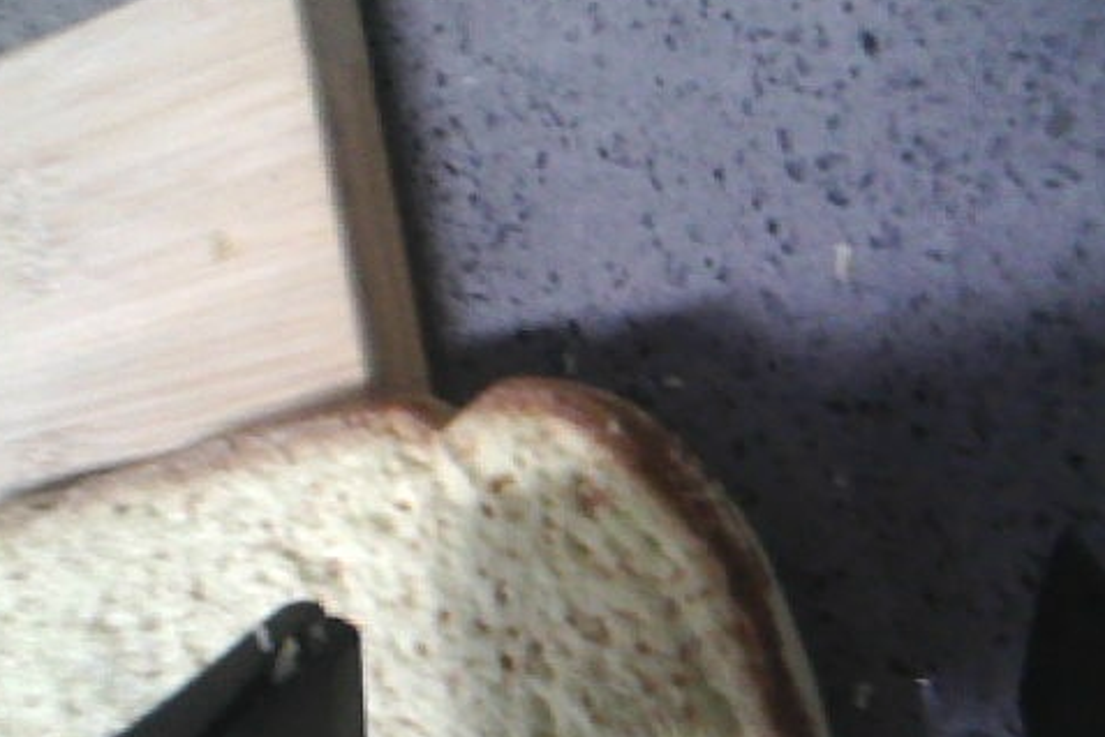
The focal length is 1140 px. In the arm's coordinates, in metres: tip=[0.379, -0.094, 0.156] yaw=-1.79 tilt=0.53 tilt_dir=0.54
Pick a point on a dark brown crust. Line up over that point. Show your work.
Dark brown crust: pixel (761, 618)
Spot straight below the gripper: (758, 632)
Offset right in the picture ~ 0.000 m
Offset up in the picture ~ 0.002 m
Picture right, in the arm's axes = (cos(yaw), sin(yaw)) = (cos(-1.79), sin(-1.79)) = (-0.217, -0.976)
Picture up, in the arm's axes = (-sin(yaw), cos(yaw)) = (0.976, -0.217)
Move = offset right * picture right + offset up * picture up = 0.000 * (-0.217, -0.976) + 0.002 * (0.976, -0.217) = (0.002, 0.000) m
Target = tip + move = (0.379, -0.094) + (0.002, 0.000) = (0.381, -0.094) m
Distance to move = sqrt(0.002**2 + 0.000**2) = 0.002 m
Lined up already (within 0.02 m)? 0.002 < 0.02, so yes
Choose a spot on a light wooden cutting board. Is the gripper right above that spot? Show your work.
Light wooden cutting board: pixel (130, 229)
Spot straight below the gripper: (758, 632)
Offset right in the picture ~ -0.109 m
Offset up in the picture ~ 0.058 m
Picture right, in the arm's axes = (cos(yaw), sin(yaw)) = (cos(-1.79), sin(-1.79)) = (-0.217, -0.976)
Picture up, in the arm's axes = (-sin(yaw), cos(yaw)) = (0.976, -0.217)
Move = offset right * picture right + offset up * picture up = -0.109 * (-0.217, -0.976) + 0.058 * (0.976, -0.217) = (0.080, 0.094) m
Target = tip + move = (0.379, -0.094) + (0.080, 0.094) = (0.459, 0.000) m
Distance to move = sqrt(0.080**2 + 0.094**2) = 0.123 m
Lined up (within 0.02 m)? 0.123 >= 0.02, so no
